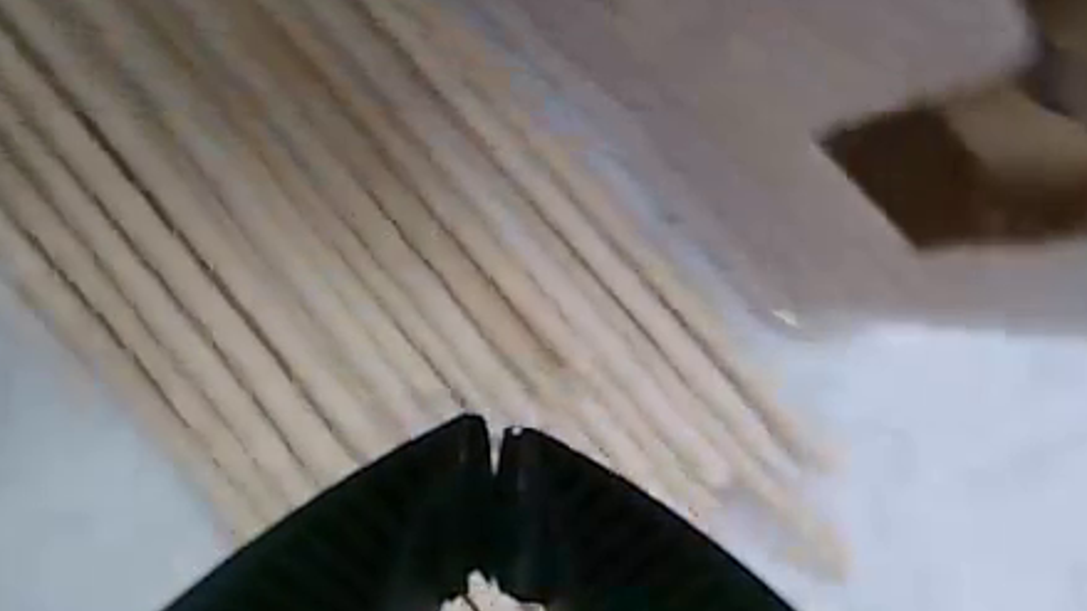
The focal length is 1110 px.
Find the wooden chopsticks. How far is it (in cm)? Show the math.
Location: (211, 97)
Endpoints: (87, 352), (454, 20)
Size in pixels = sqrt((454 - 87)^2 + (352 - 20)^2) = 495 px
Real size ≈ 8.3 cm
Distance = focal length * real size / size in pixels = 1110 * 8.3 / 495 = 18.6 cm
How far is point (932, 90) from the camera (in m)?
0.127
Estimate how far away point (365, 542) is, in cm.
10.8
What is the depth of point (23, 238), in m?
0.181
